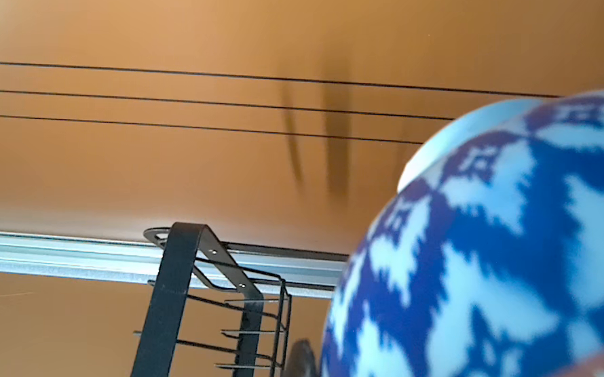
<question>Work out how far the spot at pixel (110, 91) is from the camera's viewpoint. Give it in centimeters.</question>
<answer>35.7</answer>
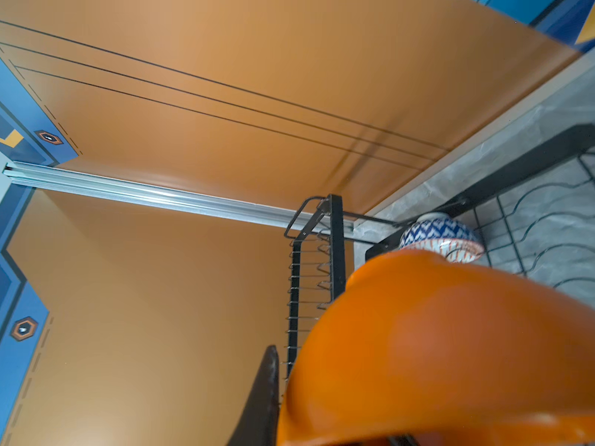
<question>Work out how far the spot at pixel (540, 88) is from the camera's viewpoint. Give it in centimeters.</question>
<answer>35.5</answer>
